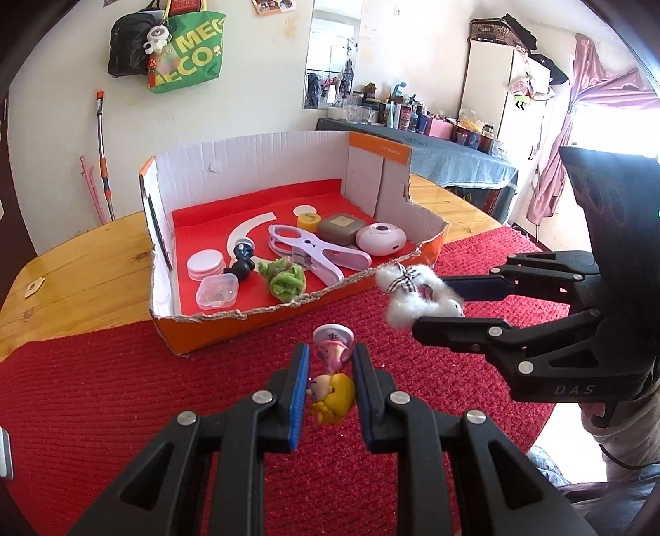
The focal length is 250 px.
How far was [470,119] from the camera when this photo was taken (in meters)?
1.389

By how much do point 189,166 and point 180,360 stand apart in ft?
0.781

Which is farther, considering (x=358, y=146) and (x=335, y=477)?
(x=358, y=146)

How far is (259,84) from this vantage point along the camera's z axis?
947 mm

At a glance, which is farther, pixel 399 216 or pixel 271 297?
pixel 399 216

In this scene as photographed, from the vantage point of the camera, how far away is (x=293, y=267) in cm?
20.5

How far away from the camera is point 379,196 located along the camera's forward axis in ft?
1.094

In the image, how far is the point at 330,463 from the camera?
0.417 ft

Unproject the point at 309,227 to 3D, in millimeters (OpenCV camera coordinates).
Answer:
(-27, -73, 309)

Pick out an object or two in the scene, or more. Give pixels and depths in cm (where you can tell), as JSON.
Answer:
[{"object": "wooden table", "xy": [78, 264]}, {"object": "red mat", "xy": [103, 392]}, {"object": "open cardboard box", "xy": [264, 165], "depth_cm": 31.6}, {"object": "grey case", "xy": [340, 229], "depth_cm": 28.2}, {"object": "lilac clamp", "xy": [318, 252], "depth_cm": 24.1}]

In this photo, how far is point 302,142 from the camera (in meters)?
0.322

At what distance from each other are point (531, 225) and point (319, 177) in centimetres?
286.4

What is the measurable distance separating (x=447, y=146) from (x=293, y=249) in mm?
1211

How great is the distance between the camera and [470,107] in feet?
4.626

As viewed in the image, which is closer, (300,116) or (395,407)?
(395,407)

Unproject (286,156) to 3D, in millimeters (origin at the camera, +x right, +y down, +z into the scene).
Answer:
(-64, -185, 323)

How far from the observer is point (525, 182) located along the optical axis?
1.851 meters

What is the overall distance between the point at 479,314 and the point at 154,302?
287 millimetres
